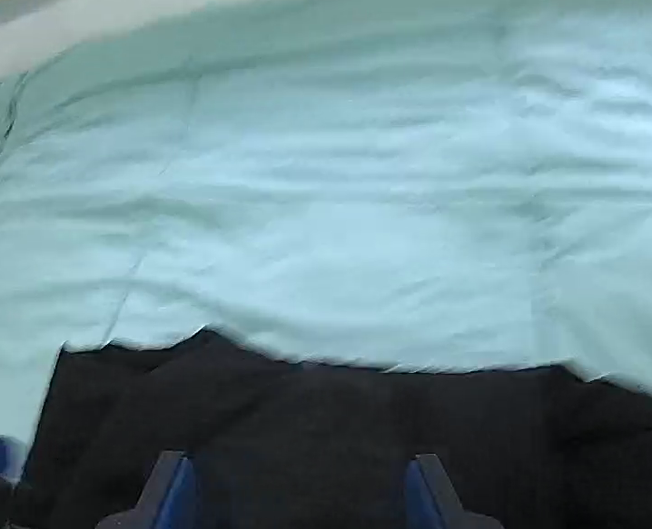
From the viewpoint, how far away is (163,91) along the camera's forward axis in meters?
0.690

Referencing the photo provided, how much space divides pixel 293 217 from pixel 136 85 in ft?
1.208

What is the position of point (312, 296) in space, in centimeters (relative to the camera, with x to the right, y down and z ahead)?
(-1.0, 2.5, 45.1)

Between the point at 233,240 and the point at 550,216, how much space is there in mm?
281

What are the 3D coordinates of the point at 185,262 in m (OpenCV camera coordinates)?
(-0.128, -0.003, 0.505)

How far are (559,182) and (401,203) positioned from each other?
0.144 m

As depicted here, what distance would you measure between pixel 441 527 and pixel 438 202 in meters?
0.418

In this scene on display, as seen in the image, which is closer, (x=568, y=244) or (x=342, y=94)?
(x=568, y=244)

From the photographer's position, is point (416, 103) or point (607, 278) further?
point (416, 103)

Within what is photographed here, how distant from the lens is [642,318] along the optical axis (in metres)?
0.365

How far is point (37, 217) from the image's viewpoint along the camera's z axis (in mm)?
613

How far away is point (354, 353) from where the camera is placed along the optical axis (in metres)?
0.409

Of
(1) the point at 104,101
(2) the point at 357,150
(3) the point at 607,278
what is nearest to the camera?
(3) the point at 607,278

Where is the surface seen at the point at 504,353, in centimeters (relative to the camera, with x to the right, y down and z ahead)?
(12.8, 6.1, 38.2)

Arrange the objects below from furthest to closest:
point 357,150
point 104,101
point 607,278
1. point 104,101
2. point 357,150
3. point 607,278

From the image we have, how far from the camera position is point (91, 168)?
2.076 ft

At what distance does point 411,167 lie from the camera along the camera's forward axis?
0.519m

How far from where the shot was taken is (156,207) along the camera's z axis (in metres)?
0.559

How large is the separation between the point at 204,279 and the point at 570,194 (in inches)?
12.98

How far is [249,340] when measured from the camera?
435mm

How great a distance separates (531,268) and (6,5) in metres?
0.888

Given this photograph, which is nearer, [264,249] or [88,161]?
[264,249]

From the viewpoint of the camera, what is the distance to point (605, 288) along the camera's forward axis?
39.0 cm
